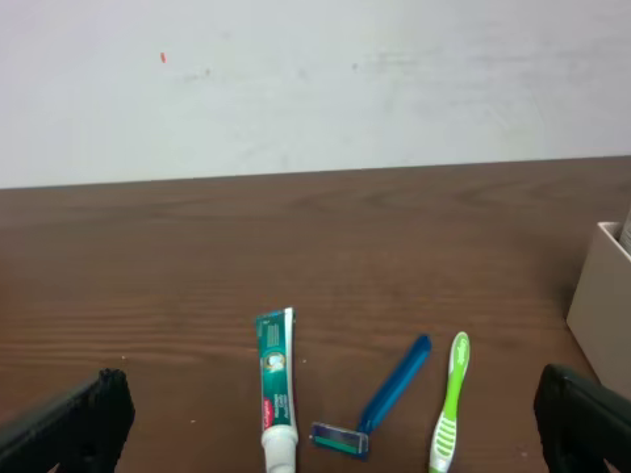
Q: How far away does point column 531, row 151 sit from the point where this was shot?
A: It's roughly 59.8 centimeters from the lens.
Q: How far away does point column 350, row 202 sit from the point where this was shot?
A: It's roughly 53.2 centimeters from the lens.
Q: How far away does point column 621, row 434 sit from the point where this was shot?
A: It's roughly 6.8 centimeters from the lens.
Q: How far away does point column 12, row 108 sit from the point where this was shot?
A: It's roughly 57.1 centimeters from the lens.
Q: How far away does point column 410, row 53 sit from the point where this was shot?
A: It's roughly 52.8 centimeters from the lens.
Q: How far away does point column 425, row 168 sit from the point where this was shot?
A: It's roughly 60.8 centimeters from the lens.
